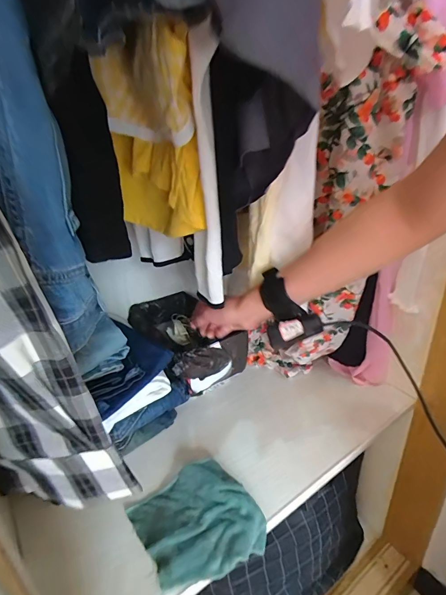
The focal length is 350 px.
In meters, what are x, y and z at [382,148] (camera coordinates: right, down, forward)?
(0.229, -0.213, 0.505)

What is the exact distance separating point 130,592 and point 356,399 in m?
0.47

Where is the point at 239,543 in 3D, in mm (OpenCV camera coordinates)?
(20, 303, 429)

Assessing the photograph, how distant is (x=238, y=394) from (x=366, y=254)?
1.411 feet

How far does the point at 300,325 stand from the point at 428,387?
0.38m

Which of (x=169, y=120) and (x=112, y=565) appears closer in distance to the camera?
(x=169, y=120)

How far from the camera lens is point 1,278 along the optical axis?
7.02 inches

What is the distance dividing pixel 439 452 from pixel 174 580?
1.642 ft

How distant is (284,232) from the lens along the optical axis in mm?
460

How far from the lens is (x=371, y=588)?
746 mm

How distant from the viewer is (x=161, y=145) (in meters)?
0.43

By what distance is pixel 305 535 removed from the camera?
629mm

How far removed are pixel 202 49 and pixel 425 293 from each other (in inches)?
19.61

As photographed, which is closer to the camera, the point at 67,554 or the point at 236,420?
the point at 67,554

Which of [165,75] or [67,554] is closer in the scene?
[165,75]

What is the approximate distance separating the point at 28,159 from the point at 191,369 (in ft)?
1.53

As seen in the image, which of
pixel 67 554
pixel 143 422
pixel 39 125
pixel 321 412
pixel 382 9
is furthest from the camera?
pixel 321 412

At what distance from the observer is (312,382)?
722 millimetres

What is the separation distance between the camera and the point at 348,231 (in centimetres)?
38.2

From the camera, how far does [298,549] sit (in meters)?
0.62

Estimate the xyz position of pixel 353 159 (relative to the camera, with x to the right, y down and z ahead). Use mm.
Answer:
(182, -193, 493)

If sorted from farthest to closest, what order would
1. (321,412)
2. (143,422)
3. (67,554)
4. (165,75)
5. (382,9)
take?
1. (321,412)
2. (143,422)
3. (67,554)
4. (382,9)
5. (165,75)

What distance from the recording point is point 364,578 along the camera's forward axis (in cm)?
76.4
